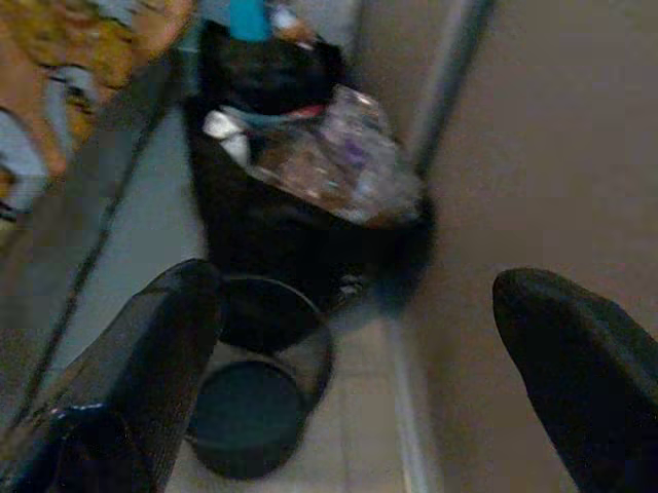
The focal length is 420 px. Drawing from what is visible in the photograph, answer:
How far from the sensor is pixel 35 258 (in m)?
0.62

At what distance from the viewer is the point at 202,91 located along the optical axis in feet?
3.37

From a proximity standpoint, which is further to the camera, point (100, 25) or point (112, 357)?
point (100, 25)

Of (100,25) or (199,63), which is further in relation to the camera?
(199,63)

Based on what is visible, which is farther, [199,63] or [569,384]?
[199,63]

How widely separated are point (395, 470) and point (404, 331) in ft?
0.84

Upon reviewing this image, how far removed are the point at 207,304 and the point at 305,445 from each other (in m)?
0.73

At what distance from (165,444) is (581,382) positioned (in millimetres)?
73

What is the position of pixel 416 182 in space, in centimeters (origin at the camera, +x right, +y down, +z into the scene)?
(13.8, -9.6, 66.0)

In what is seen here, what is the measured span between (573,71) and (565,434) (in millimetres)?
409

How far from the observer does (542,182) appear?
1.412 ft

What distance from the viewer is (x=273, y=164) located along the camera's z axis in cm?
71.2

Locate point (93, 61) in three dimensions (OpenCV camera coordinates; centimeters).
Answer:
(-41.1, -31.6, 72.0)

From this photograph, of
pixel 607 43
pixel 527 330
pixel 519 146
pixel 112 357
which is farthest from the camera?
pixel 519 146

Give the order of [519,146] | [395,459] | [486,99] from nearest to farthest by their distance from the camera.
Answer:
1. [519,146]
2. [486,99]
3. [395,459]

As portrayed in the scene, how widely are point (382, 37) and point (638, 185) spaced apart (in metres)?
0.78

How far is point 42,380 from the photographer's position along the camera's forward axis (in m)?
0.70

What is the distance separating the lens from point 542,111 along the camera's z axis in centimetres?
43.2

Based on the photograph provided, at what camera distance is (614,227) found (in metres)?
0.34

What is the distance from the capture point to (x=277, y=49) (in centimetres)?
93.3

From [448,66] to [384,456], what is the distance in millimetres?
655

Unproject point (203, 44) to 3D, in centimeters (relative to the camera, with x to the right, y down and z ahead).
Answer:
(-30.6, -47.9, 100.3)

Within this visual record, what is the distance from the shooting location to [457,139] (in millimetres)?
647
